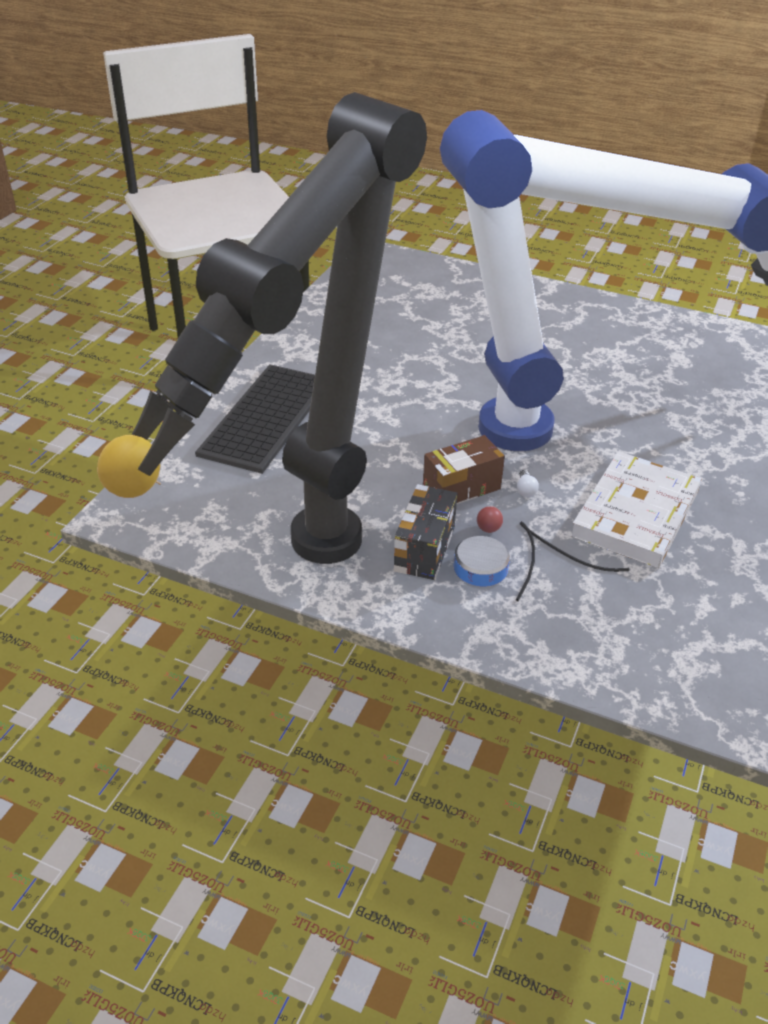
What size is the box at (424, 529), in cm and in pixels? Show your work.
Physical size ≈ 14.5 cm
Edge pixels: (410, 574), (438, 489)
Size in pixels = sqrt((438 - 410)^2 + (574 - 489)^2) = 89 px
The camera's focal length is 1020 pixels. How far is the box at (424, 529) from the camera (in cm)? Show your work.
Depth = focal length * physical size / size in pixels = 1020 * 14.5 / 89 = 166.2 cm
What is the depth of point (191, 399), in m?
1.165
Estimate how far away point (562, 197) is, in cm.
154.3
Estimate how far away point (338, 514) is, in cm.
156.0
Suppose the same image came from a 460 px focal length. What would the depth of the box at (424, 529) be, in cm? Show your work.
Depth = focal length * physical size / size in pixels = 460 * 14.5 / 89 = 74.9 cm
